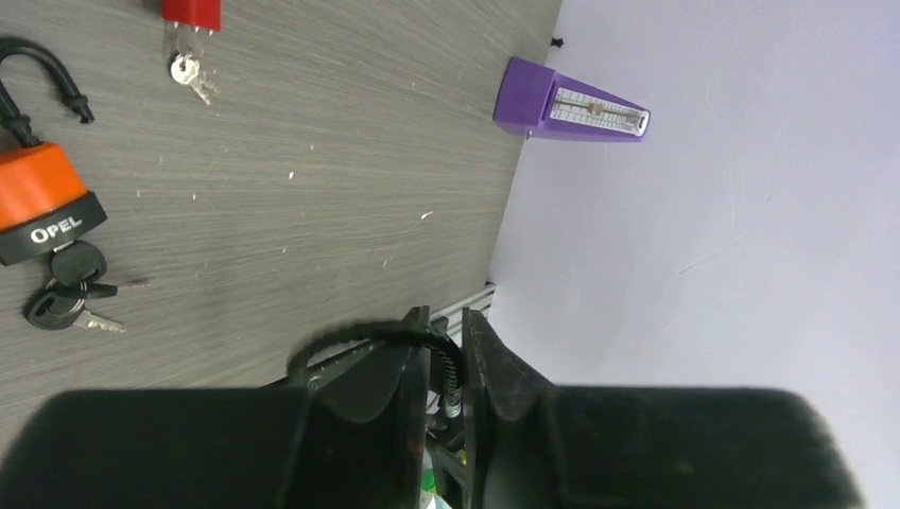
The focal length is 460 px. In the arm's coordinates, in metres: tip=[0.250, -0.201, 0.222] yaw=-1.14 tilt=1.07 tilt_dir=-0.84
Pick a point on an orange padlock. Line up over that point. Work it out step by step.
Orange padlock: at (51, 211)
Where the gripper would land: (87, 176)
Gap right in the picture ≈ -0.027 m
Gap up in the picture ≈ -0.002 m
Picture right, in the arm's axes = (cos(yaw), sin(yaw)) = (cos(-1.14), sin(-1.14)) = (0.418, -0.909)
Picture up, in the arm's axes = (-sin(yaw), cos(yaw)) = (0.909, 0.418)
Move = gap right · picture right + gap up · picture up = -0.027 · (0.418, -0.909) + (-0.002) · (0.909, 0.418) = (-0.013, 0.024) m
New position = tip + move = (0.250, -0.201) + (-0.013, 0.024) = (0.237, -0.177) m
Length of the move = √((-0.013)² + 0.024²) = 0.027 m
Lined up before the move (within 0.02 m)? 0.027 ≥ 0.02, so no
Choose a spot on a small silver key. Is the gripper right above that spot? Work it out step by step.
Small silver key: at (189, 76)
Where the gripper would land: (87, 176)
Gap right in the picture ≈ 0.070 m
Gap up in the picture ≈ 0.034 m
Picture right, in the arm's axes = (cos(yaw), sin(yaw)) = (cos(-1.14), sin(-1.14)) = (0.418, -0.909)
Picture up, in the arm's axes = (-sin(yaw), cos(yaw)) = (0.909, 0.418)
Move = gap right · picture right + gap up · picture up = 0.070 · (0.418, -0.909) + 0.034 · (0.909, 0.418) = (0.060, -0.049) m
New position = tip + move = (0.250, -0.201) + (0.060, -0.049) = (0.310, -0.250) m
Length of the move = √(0.060² + (-0.049)²) = 0.077 m
Lined up (within 0.02 m)? 0.077 ≥ 0.02, so no
